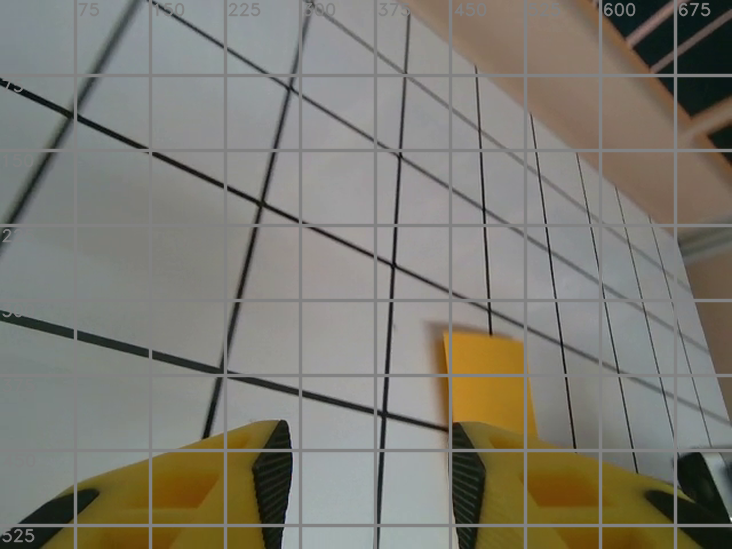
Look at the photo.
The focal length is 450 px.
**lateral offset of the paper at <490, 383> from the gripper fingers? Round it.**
right by 0.09 m

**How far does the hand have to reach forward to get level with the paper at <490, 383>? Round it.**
0.19 m

